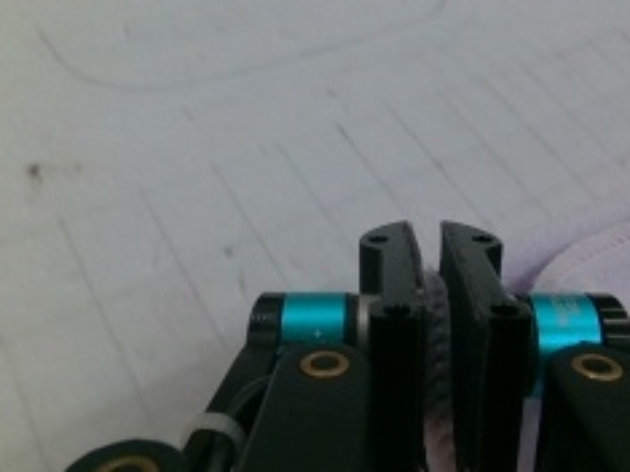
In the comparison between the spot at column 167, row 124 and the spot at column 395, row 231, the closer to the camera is the spot at column 395, row 231.
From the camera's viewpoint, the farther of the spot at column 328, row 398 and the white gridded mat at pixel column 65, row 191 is the white gridded mat at pixel column 65, row 191.
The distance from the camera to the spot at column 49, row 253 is 139 mm.
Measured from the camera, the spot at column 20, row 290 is 132 mm away.
